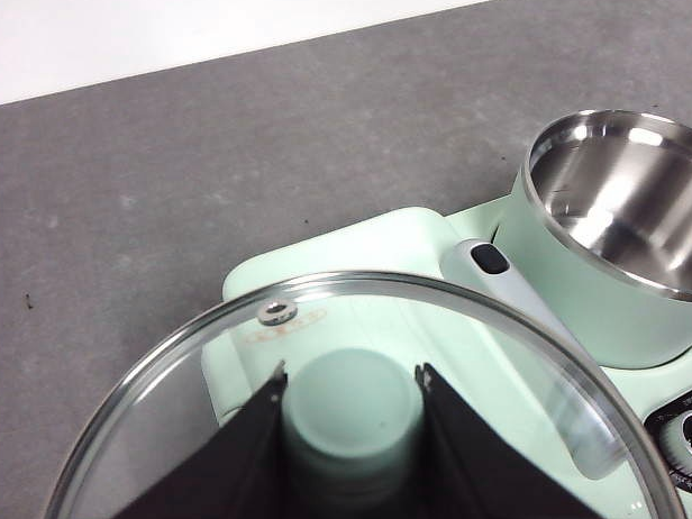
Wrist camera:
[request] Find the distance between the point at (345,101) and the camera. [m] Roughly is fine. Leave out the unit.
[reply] 0.59
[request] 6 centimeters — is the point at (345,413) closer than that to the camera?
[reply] Nope
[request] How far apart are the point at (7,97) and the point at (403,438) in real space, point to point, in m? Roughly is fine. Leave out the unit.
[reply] 0.63
